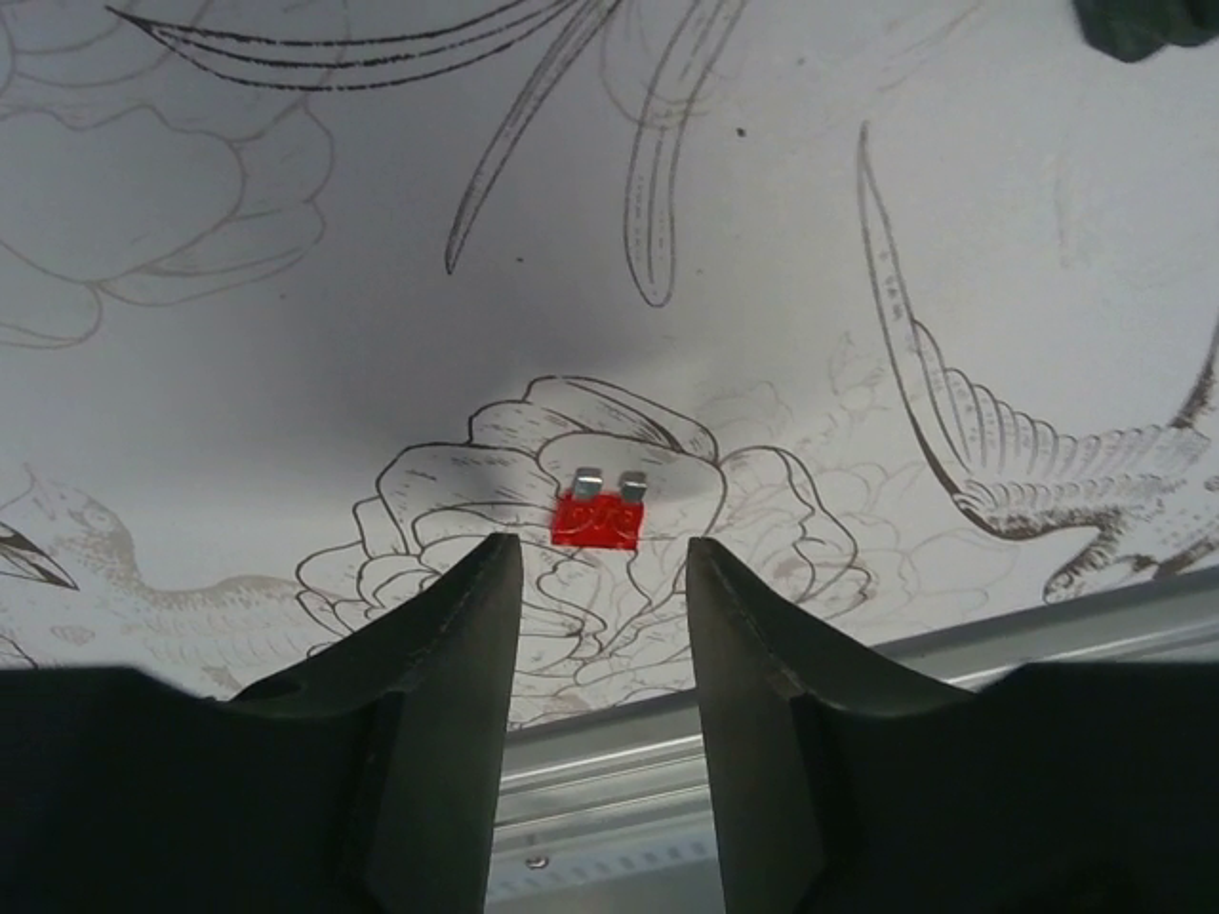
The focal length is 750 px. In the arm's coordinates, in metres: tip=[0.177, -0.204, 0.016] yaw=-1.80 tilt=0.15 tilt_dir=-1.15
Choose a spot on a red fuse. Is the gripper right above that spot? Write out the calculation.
Red fuse: pixel (595, 518)
Spot straight below the gripper: (575, 514)
Gap right in the picture ~ 0.003 m
Gap up in the picture ~ -0.001 m
Picture right, in the arm's axes = (cos(yaw), sin(yaw)) = (cos(-1.80), sin(-1.80)) = (-0.227, -0.974)
Picture up, in the arm's axes = (-sin(yaw), cos(yaw)) = (0.974, -0.227)
Move = gap right * picture right + gap up * picture up = 0.003 * (-0.227, -0.974) + (-0.001) * (0.974, -0.227) = (-0.002, -0.003) m
New position = tip + move = (0.177, -0.204) + (-0.002, -0.003) = (0.175, -0.207) m
Distance to move = sqrt((-0.002)**2 + (-0.003)**2) = 0.004 m
Lined up (within 0.02 m)? 0.004 < 0.02, so yes
